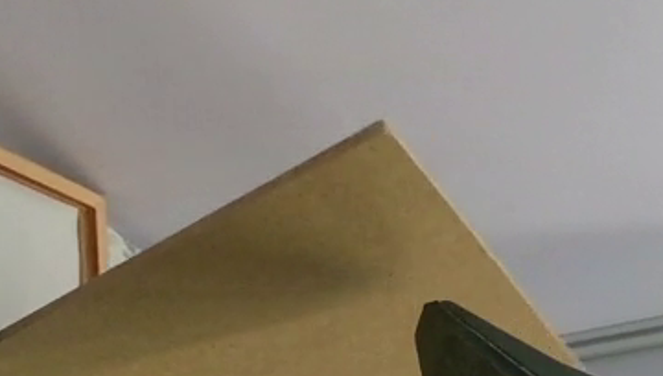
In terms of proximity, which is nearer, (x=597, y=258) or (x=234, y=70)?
(x=234, y=70)

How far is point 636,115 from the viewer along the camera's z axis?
0.613 m

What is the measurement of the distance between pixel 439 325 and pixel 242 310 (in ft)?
0.133

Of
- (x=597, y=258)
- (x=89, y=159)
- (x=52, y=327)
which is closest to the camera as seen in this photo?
(x=52, y=327)

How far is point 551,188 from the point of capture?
69.2 cm

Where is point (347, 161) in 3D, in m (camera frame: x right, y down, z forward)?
(0.002, -0.005, 0.139)

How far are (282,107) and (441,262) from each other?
0.420 metres

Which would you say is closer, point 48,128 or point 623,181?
point 48,128

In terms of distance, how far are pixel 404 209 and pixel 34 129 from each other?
47.1cm

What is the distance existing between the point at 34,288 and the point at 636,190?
0.499m

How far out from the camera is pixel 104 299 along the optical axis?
0.496 ft

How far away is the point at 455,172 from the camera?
656mm

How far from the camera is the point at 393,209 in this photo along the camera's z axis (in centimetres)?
14.6

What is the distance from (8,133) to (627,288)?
0.650m

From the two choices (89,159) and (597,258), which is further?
(597,258)

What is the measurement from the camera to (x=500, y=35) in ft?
1.716

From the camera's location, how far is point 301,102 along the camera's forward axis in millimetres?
562

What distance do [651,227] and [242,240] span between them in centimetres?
69.0

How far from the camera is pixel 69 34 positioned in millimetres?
480

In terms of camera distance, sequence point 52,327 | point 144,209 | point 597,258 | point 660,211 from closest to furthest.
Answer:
point 52,327 → point 144,209 → point 660,211 → point 597,258

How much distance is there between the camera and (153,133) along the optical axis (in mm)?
575

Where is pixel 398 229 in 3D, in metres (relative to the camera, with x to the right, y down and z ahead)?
(0.012, 0.008, 0.149)

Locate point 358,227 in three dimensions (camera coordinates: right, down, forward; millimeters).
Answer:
(4, 7, 148)
